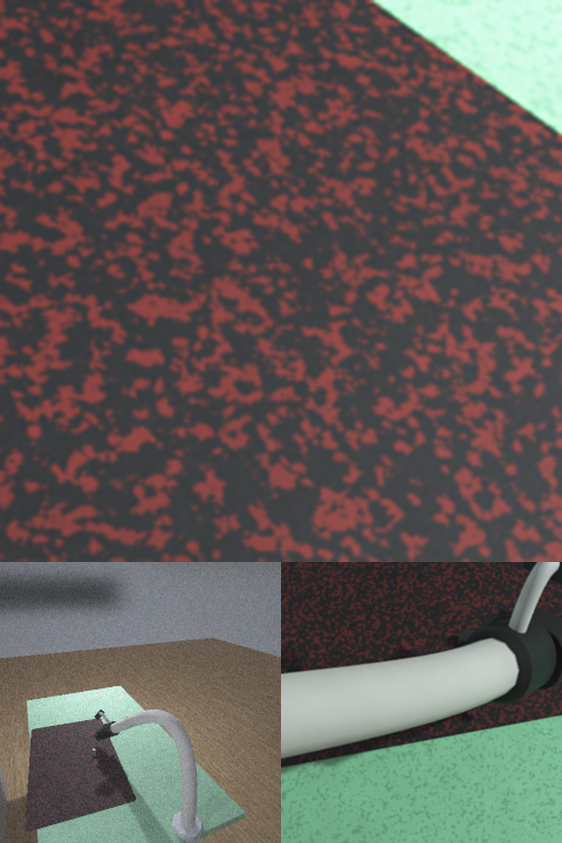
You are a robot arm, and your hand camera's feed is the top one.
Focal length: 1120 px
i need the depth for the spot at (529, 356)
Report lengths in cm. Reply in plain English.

The z-distance from the camera to the spot at (529, 356) is 25.0 cm.

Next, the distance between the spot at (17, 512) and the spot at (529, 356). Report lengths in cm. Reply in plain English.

From the spot at (17, 512) to the spot at (529, 356) it is 11.9 cm.

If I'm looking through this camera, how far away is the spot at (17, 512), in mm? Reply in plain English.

In this image, the depth of the spot at (17, 512) is roughly 192 mm.

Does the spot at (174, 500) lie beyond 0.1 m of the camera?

yes

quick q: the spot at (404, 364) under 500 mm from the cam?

yes

